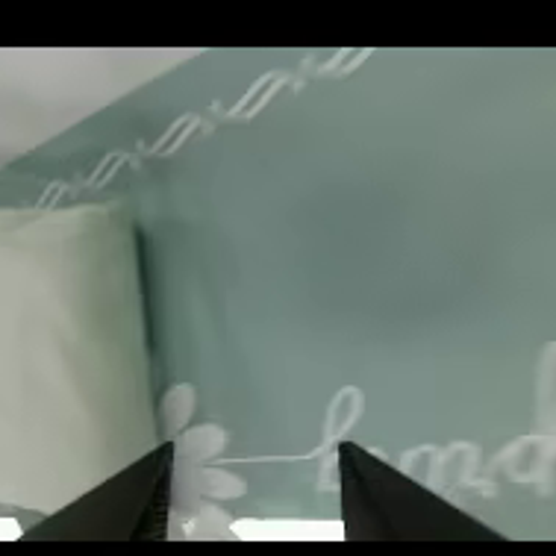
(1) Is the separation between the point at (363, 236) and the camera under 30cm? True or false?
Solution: true
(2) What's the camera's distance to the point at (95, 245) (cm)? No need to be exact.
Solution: approximately 25cm
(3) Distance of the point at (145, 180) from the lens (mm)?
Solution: approximately 241mm
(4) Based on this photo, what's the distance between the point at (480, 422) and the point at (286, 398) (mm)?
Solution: approximately 67mm
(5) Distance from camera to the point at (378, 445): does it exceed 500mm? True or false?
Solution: false
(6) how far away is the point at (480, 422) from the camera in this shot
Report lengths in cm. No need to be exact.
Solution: approximately 20cm
